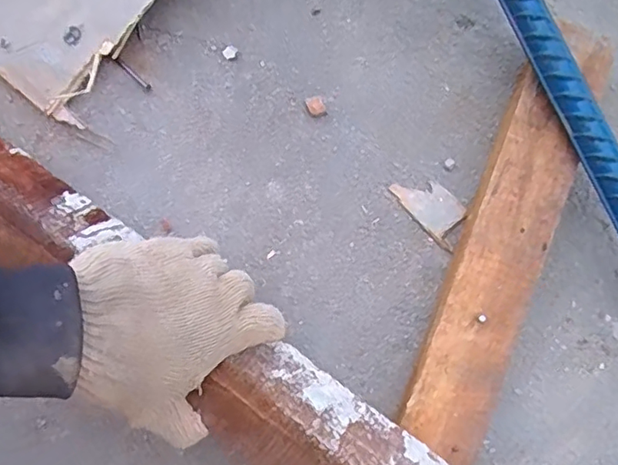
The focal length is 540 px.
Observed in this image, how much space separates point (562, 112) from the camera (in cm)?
37.1

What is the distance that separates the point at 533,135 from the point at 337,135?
5.65 inches

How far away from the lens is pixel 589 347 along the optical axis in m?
0.396

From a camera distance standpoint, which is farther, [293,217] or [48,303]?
[293,217]

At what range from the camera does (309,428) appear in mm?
308

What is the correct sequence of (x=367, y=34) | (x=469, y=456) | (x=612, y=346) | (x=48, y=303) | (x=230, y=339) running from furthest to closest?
(x=367, y=34) > (x=612, y=346) > (x=469, y=456) > (x=230, y=339) > (x=48, y=303)

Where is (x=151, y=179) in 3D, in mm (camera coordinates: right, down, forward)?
(-125, -42, 430)

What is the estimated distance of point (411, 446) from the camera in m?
0.331

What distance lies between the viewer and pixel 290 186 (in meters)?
0.424

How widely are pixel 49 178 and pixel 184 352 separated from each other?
6.70 inches

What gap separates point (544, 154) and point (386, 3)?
175 millimetres

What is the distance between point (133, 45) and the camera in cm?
43.7

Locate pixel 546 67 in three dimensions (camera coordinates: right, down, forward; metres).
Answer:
(0.162, -0.113, 0.371)

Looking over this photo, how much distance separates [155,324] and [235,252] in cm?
14.0

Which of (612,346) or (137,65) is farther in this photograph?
(137,65)

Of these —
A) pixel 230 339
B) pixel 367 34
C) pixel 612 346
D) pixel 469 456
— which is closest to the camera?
pixel 230 339

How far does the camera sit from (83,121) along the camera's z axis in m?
0.434

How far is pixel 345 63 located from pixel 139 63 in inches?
6.57

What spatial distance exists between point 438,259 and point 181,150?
0.220 meters

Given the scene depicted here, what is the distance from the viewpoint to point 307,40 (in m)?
0.437

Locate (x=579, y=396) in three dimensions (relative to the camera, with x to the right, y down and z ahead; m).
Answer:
(0.195, 0.118, 0.390)

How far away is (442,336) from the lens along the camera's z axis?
1.215 ft

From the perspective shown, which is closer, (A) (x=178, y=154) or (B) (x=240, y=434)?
(B) (x=240, y=434)
